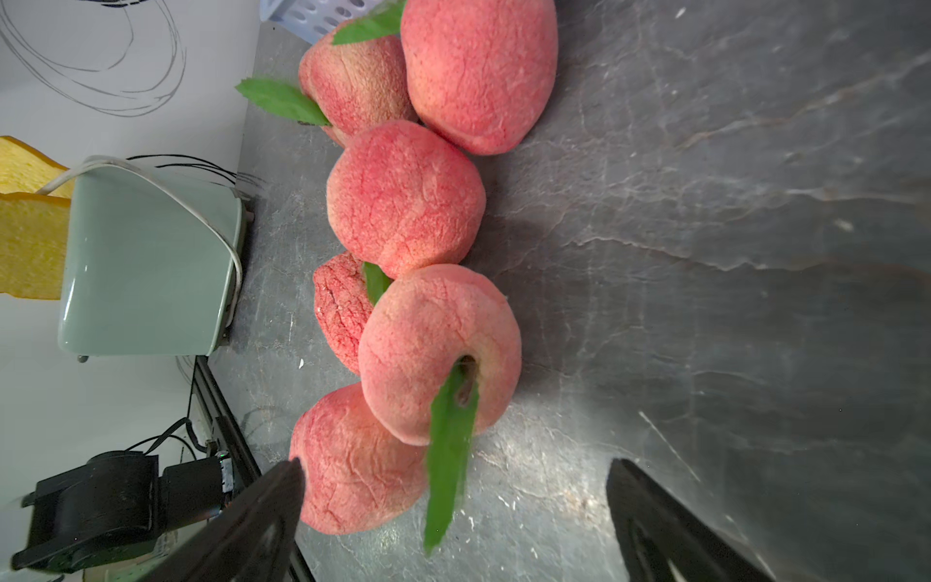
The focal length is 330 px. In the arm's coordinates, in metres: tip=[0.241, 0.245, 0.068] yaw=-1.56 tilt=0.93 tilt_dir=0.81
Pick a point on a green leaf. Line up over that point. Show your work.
Green leaf: pixel (448, 454)
Spot straight below the gripper: (556, 432)
Offset right in the image ≈ -0.008 m
Offset up in the image ≈ 0.003 m
Image right, in the arm's axes = (cos(yaw), sin(yaw)) = (cos(-1.56), sin(-1.56)) = (0.011, -1.000)
Image up, in the arm's axes = (-sin(yaw), cos(yaw)) = (1.000, 0.011)
Move = offset right × image right + offset up × image up = -0.008 × (0.011, -1.000) + 0.003 × (1.000, 0.011) = (0.003, 0.008) m
Target = tip + move = (0.241, 0.245) + (0.003, 0.008) = (0.244, 0.253) m
Distance to move = √(0.003² + 0.008²) = 0.009 m
Lined up to begin with (within 0.02 m)? 0.009 < 0.02, so yes
